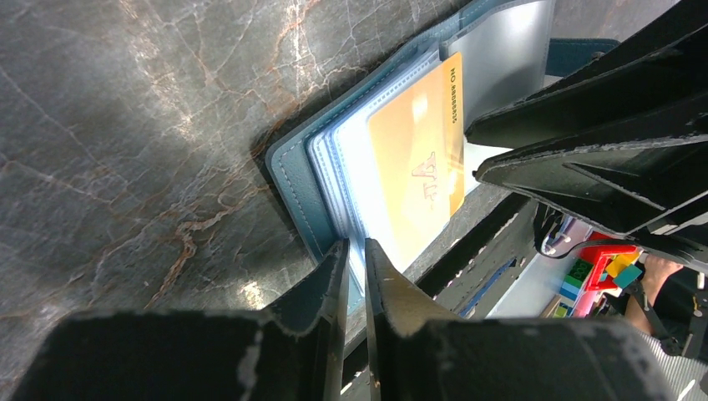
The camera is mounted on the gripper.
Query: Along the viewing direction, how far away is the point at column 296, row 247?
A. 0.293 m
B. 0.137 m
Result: B.
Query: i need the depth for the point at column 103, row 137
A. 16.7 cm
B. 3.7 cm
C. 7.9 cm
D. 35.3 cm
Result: C.
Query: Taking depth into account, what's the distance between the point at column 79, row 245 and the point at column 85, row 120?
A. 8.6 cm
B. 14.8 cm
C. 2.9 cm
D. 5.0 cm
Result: C.
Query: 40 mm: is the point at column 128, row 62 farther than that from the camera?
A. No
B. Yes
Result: B.
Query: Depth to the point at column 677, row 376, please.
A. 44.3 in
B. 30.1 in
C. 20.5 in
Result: A.
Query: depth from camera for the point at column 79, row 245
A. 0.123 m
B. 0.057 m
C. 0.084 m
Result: C.
